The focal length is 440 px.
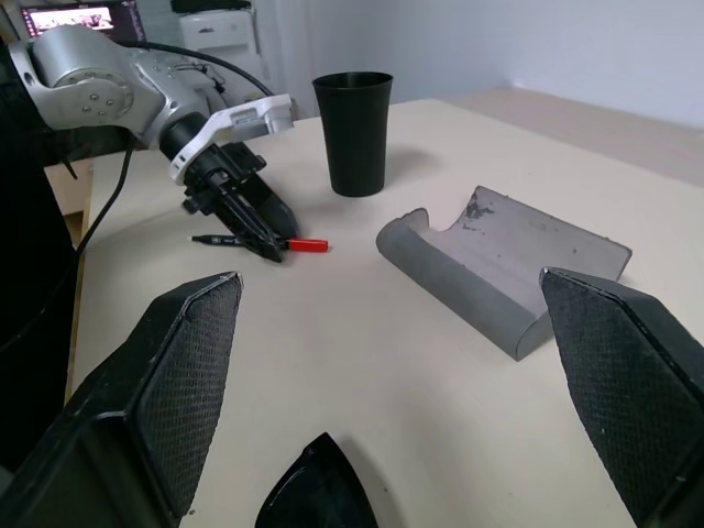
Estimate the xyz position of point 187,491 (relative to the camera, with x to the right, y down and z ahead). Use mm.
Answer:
(-26, 38, 70)

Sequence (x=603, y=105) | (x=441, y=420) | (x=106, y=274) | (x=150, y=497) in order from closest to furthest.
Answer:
(x=150, y=497)
(x=441, y=420)
(x=106, y=274)
(x=603, y=105)

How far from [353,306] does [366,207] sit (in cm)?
15.7

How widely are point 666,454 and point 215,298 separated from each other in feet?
0.257

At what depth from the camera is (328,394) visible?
0.246 m

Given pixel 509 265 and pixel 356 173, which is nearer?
pixel 509 265

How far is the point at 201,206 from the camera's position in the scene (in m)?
0.359

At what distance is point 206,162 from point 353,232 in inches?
5.56

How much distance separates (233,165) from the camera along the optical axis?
13.97 inches

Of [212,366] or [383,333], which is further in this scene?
[383,333]

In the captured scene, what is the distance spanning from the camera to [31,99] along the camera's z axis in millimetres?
292

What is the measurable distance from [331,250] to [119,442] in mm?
323

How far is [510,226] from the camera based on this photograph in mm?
360

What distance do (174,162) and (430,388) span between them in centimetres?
25.8

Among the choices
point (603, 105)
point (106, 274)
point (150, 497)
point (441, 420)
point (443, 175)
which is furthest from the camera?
point (603, 105)

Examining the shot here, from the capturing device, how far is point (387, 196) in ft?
1.522

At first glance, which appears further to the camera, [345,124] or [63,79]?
[345,124]

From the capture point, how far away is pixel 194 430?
7.3cm

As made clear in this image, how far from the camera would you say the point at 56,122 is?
0.310 meters

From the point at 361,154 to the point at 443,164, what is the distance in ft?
0.447

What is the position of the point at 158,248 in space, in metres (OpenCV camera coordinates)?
(-0.175, -0.012, 0.399)

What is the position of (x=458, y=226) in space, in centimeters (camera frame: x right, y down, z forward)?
(10.0, -3.2, 39.7)

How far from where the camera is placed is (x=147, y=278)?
0.359 meters
